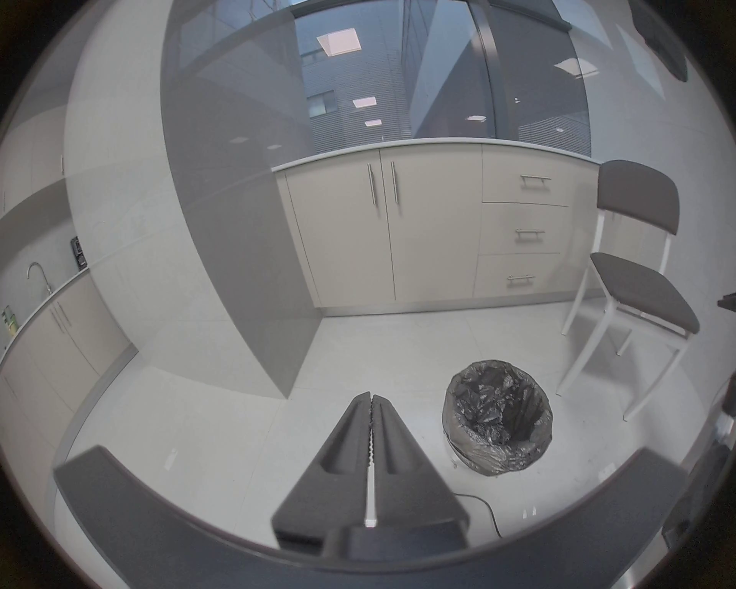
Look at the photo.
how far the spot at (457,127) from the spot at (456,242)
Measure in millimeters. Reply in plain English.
Around 864mm.
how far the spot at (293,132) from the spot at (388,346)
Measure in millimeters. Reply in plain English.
Around 1136mm.
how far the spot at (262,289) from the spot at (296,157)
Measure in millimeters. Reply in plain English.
Around 696mm.
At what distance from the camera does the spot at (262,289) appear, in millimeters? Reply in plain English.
That's 614mm.
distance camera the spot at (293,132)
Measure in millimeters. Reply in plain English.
About 782mm.
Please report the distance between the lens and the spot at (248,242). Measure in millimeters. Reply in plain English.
553mm or so.
